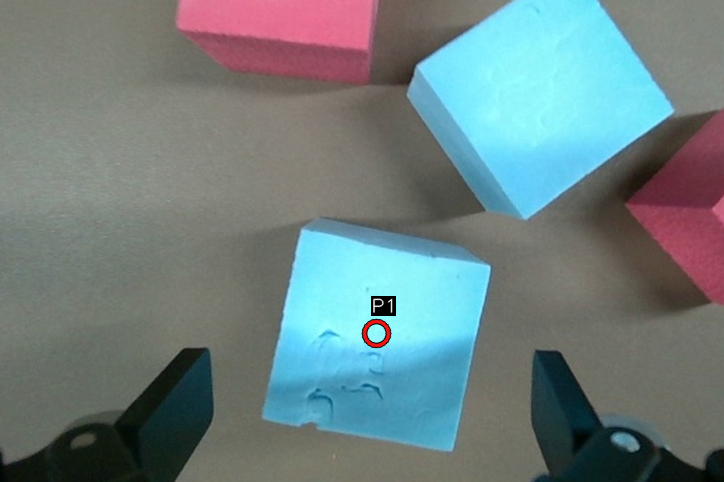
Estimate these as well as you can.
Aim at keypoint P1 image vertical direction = up
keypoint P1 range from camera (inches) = 6
